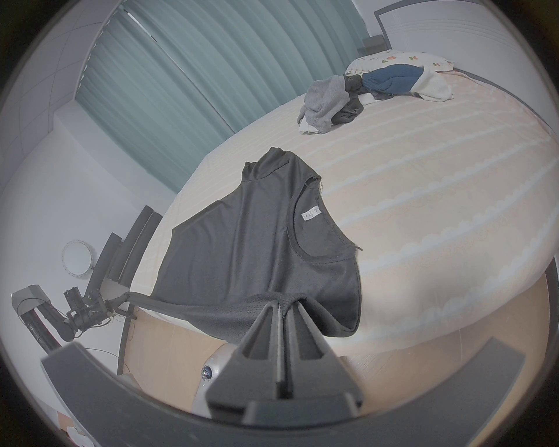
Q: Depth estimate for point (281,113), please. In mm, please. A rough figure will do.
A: Looks like 826 mm.
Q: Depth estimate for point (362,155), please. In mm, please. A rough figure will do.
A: Looks like 263 mm.
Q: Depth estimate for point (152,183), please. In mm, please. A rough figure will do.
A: Looks like 1933 mm.
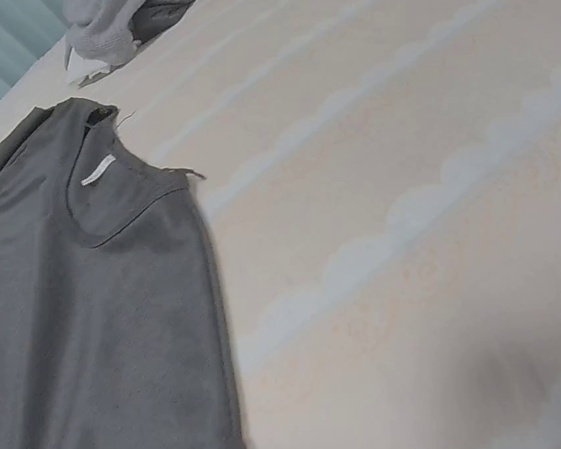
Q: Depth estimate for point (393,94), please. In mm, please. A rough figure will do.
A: Looks like 175 mm.
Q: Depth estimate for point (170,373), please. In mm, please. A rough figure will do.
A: Looks like 117 mm.
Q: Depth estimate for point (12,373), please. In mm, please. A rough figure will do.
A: Looks like 139 mm.
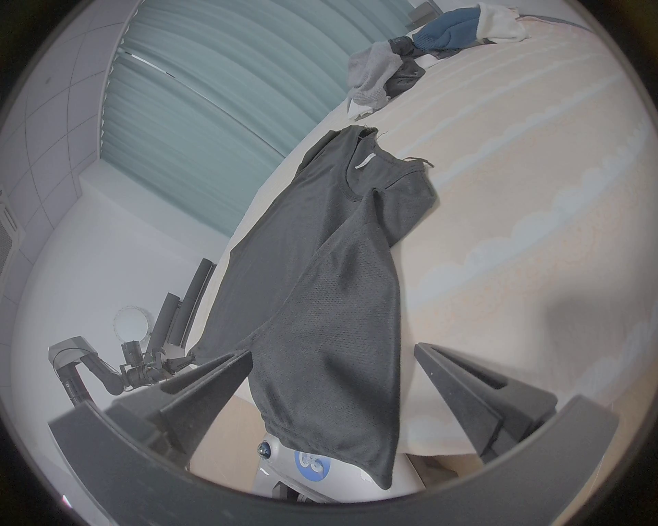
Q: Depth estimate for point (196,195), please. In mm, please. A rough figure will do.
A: Looks like 1841 mm.
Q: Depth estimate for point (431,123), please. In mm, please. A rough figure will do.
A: Looks like 152 mm.
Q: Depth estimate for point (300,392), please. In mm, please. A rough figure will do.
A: Looks like 109 mm.
